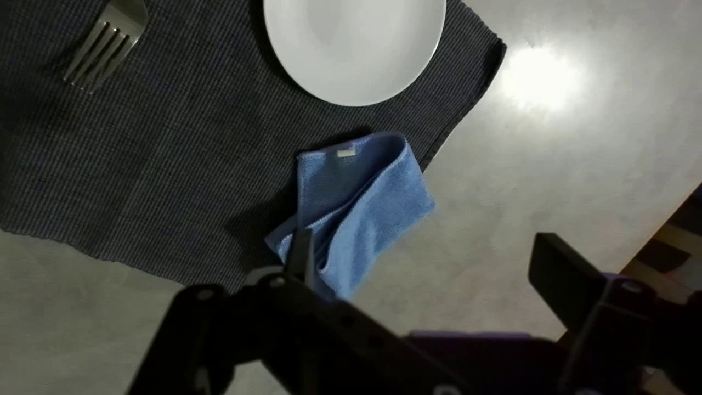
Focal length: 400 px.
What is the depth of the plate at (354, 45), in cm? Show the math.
Physical size ≈ 12.6 cm
Edge pixels: (275, 53), (433, 53)
Apparent size = 433 - 275 = 158 px
Depth = focal length * physical size / apparent size = 400 * 12.6 / 158 = 31.9 cm
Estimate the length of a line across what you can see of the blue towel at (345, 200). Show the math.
Physical size ≈ 11.5 cm
Edge pixels: (298, 156), (391, 243)
Apparent size = sqrt((391 - 298)^2 + (243 - 156)^2) = 127 px
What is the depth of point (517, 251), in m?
0.453
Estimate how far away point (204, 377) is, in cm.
8.5
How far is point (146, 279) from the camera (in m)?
0.354
